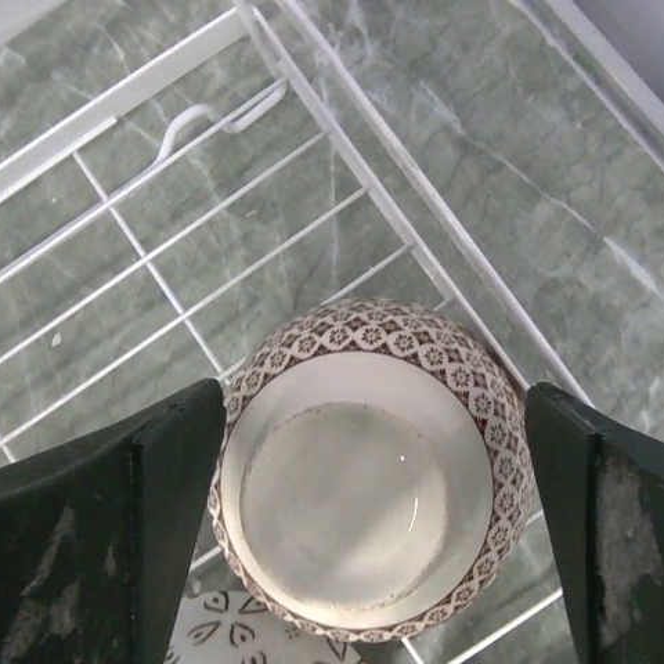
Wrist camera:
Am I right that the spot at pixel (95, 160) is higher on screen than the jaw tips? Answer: Yes.
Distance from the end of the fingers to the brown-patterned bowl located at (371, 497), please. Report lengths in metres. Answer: Approximately 0.029 m.
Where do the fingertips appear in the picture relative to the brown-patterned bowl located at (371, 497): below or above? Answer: Above.
